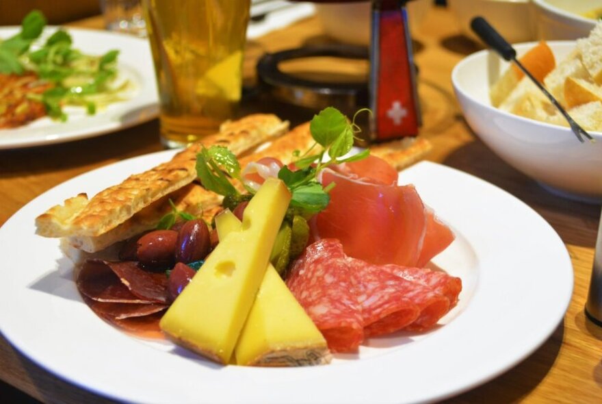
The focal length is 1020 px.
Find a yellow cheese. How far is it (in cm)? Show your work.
Location: (228, 280)
Opposite edges: (190, 348), (282, 183)
Apparent span = √((282 − 190)² + (348 − 183)²) = 189 px
Actual span ≈ 8.1 cm
Depth = focal length × actual span ÷ apparent span = 1020 × 8.1 ÷ 189 = 43.7 cm
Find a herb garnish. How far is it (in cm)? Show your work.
Location: (307, 164)
Opposite edges: (203, 185), (369, 150)
Apparent span = √((369 − 203)² + (185 − 150)²) = 170 px
Actual span ≈ 8.4 cm
Depth = focal length × actual span ÷ apparent span = 1020 × 8.4 ÷ 170 = 50.4 cm
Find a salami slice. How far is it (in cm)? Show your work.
Location: (329, 294)
Opposite edges: (311, 244), (348, 350)
Apparent span = √((348 − 311)² + (350 − 244)²) = 112 px
Actual span ≈ 5.0 cm
Depth = focal length × actual span ÷ apparent span = 1020 × 5.0 ÷ 112 = 45.5 cm
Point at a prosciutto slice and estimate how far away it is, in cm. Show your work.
Location: (378, 216)
Opposite edges: (321, 181), (442, 250)
Apparent span = √((442 − 321)² + (250 − 181)²) = 139 px
Actual span ≈ 6.9 cm
Depth = focal length × actual span ÷ apparent span = 1020 × 6.9 ÷ 139 = 50.6 cm
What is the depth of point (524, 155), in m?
0.58
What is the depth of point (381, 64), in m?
0.68
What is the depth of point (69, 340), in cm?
43.6
